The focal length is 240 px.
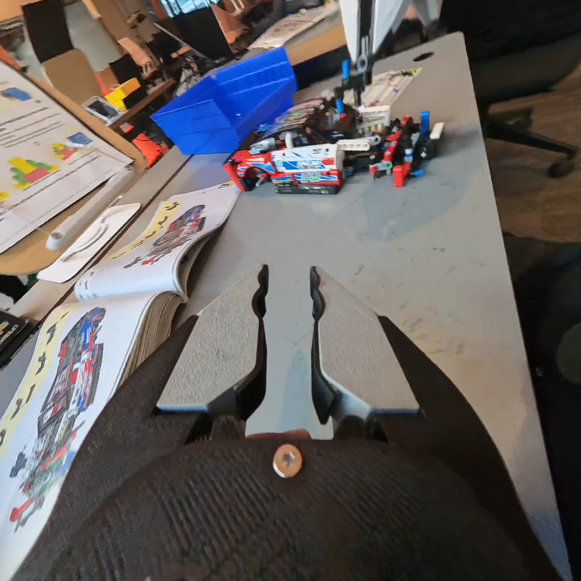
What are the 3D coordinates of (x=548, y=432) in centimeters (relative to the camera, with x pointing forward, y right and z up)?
(12.4, 13.2, -7.3)

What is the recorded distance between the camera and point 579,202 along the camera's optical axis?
2.911 ft

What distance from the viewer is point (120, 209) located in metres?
0.578

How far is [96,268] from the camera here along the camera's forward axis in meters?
0.354

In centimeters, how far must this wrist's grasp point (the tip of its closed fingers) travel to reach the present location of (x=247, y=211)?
24.2

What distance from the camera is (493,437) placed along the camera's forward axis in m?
0.128

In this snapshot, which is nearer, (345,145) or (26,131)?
(345,145)

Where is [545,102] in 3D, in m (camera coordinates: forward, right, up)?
(1.265, 1.321, 0.976)

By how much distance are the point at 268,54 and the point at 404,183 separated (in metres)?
0.490

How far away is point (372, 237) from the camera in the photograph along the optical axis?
241 millimetres

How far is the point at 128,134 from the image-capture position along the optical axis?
2.013 m

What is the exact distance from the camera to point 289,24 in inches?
23.78

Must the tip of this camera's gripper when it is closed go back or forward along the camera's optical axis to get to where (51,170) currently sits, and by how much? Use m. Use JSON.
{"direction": "forward", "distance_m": 0.256}

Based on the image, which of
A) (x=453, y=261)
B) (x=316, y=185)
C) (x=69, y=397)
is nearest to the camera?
(x=453, y=261)

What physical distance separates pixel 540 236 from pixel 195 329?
122.5cm

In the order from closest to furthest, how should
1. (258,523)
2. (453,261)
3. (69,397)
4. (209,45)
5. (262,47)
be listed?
(258,523) → (453,261) → (69,397) → (262,47) → (209,45)

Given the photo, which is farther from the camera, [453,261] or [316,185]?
[316,185]

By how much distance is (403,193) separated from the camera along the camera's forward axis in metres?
0.261

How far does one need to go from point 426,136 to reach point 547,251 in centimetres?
18.0

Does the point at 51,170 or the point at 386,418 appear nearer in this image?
the point at 386,418

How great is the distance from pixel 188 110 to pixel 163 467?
62.4cm

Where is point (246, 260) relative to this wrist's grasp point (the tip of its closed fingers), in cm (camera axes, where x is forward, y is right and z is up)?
(14.2, -5.2, 2.1)

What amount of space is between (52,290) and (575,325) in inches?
26.83

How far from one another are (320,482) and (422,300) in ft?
0.555

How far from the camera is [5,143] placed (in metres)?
0.382

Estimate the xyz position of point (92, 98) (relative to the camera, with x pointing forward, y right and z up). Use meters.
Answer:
(1.567, -1.275, 1.235)

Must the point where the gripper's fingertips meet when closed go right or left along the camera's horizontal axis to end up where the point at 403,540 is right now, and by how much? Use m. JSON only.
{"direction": "right", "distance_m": 0.019}
